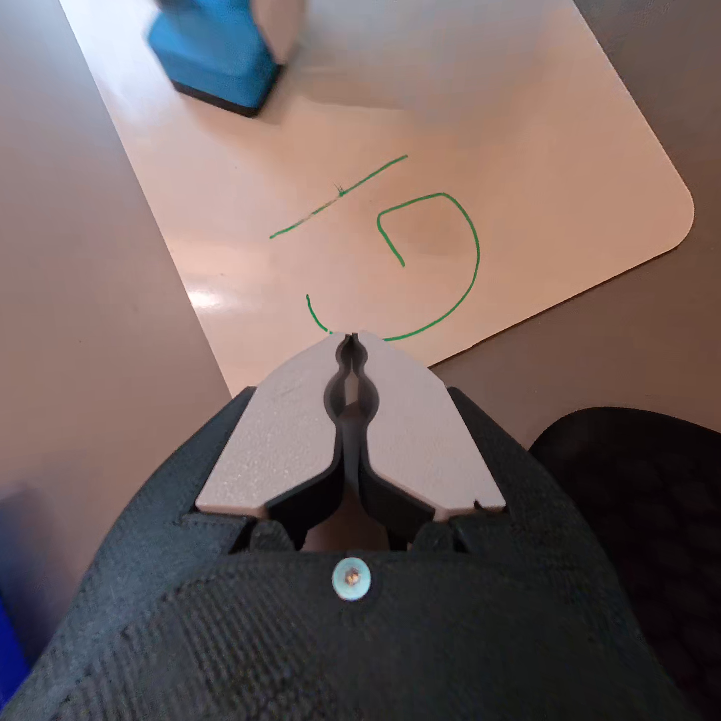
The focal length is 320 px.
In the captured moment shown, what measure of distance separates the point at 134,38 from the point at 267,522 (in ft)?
0.783

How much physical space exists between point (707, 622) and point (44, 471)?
0.277m

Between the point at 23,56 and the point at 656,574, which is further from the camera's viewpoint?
the point at 23,56

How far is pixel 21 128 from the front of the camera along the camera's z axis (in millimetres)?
156

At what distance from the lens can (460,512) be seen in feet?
0.211

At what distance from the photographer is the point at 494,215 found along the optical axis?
153mm

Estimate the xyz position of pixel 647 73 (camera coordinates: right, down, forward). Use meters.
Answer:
(0.139, -0.139, 0.158)

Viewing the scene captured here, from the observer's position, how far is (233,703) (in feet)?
0.126

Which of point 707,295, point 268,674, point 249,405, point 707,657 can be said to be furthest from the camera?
point 707,295

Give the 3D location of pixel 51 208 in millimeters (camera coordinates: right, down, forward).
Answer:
(-151, -74, 153)

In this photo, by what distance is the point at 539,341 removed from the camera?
149mm

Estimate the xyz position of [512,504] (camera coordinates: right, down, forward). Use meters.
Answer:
(0.030, 0.029, 0.066)

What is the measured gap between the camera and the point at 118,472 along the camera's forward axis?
0.144 m

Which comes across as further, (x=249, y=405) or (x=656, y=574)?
(x=656, y=574)

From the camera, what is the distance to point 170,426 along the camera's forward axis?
14.5 cm

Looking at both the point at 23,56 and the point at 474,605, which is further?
the point at 23,56

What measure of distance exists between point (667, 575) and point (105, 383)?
0.245 metres

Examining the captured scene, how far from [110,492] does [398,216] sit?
0.183 m

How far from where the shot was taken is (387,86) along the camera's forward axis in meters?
0.158

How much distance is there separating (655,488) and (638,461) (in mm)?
11

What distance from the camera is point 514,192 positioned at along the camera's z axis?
0.154 metres

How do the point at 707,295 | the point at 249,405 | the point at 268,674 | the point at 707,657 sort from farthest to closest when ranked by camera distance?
the point at 707,295, the point at 707,657, the point at 249,405, the point at 268,674

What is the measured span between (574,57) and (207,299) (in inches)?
8.40
